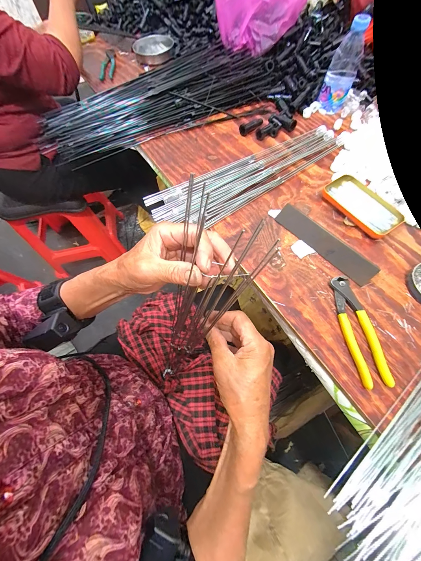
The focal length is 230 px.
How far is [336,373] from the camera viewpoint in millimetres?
327

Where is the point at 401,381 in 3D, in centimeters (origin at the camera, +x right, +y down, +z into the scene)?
(27.0, 14.3, 32.0)

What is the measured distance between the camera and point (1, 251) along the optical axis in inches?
52.69

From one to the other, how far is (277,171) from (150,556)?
2.002 ft

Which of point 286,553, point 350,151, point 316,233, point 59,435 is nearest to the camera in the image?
point 59,435

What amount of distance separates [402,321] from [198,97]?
26.00 inches

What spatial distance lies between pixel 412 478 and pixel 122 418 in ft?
1.182

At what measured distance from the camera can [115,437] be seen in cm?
26.3

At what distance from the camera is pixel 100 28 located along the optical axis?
80.6 centimetres

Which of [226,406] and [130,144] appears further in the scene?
[130,144]

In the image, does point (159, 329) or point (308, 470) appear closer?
point (159, 329)

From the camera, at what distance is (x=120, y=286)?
26.5 cm

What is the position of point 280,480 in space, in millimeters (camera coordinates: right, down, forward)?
(211, 601, 682)

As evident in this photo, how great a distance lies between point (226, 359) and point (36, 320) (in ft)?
0.818

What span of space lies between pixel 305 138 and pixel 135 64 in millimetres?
611

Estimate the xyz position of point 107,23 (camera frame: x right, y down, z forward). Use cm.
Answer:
(-35.9, -89.8, 79.3)

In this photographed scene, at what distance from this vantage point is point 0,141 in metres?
0.629

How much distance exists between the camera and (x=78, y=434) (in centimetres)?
21.4

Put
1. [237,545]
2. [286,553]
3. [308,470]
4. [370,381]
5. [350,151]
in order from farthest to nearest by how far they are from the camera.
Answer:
[308,470] → [286,553] → [350,151] → [370,381] → [237,545]

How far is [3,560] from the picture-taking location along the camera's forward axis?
12.3 centimetres

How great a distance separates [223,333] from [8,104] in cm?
81.3

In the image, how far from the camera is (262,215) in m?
0.455

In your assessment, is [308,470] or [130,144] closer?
[130,144]
